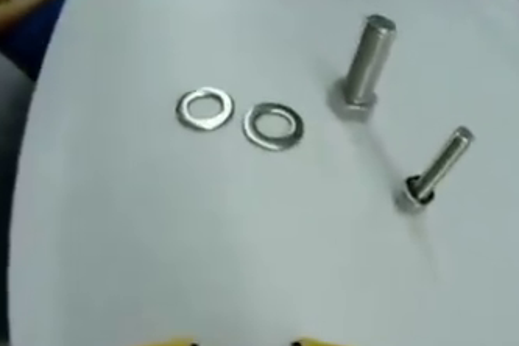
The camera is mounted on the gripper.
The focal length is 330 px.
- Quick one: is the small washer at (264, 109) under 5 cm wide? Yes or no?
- Yes
